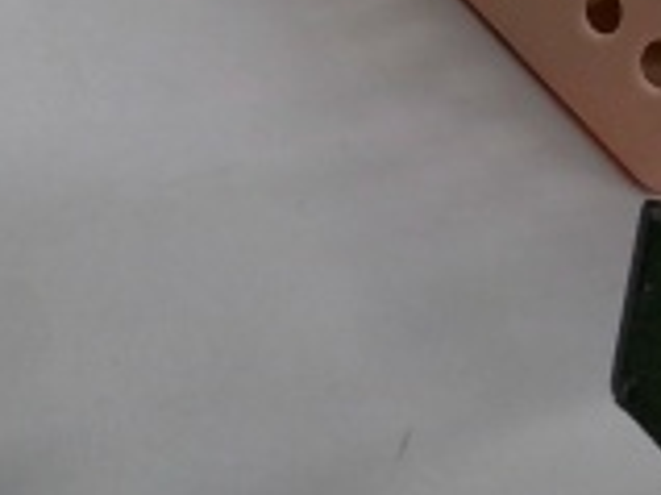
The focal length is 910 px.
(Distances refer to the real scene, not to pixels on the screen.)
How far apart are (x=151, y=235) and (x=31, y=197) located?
24 mm

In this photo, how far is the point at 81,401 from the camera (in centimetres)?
13.8

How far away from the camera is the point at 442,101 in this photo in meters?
0.202

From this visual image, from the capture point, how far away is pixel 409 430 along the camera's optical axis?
0.149 metres

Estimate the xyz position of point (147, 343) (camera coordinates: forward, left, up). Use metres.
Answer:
(0.147, 0.031, -0.016)

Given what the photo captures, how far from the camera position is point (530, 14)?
20.8cm

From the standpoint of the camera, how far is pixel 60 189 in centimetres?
16.3

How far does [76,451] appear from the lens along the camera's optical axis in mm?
133

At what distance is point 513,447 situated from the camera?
0.152 meters

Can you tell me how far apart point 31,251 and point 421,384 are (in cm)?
7.1

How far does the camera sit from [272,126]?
0.186 m

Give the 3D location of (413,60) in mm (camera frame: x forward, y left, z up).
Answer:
(209, -18, 42)

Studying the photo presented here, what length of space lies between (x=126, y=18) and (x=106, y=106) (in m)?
0.029

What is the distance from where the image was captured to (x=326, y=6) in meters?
0.215

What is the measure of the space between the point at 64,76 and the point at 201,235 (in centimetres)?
4.9

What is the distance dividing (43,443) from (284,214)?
64 mm

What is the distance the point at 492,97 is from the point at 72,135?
0.093 m

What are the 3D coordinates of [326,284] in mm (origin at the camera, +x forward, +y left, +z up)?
(163, 2, -7)
